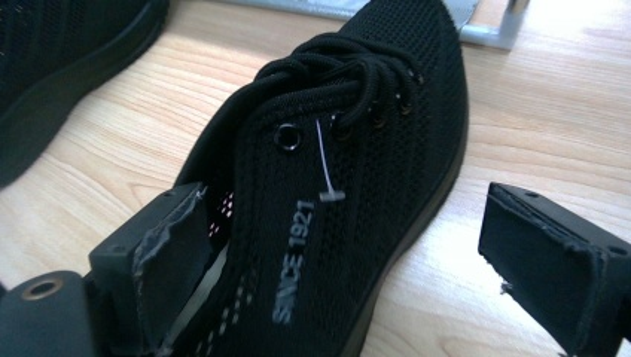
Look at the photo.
Operator: Estimate how far from the lens point (201, 70) is.
Options: 28.8 cm | 19.2 cm
Robot: 28.8 cm
Operator: Is point (561, 100) nearer to the point the photo was taken from than point (76, 124)?
Options: No | Yes
Robot: Yes
Operator: How far does the camera sit from point (171, 40)?
Options: 100.7 cm | 31.9 cm | 18.0 cm | 56.7 cm
Robot: 31.9 cm
Operator: Point (546, 130) closer than point (213, 103)?
Options: Yes | No
Robot: Yes
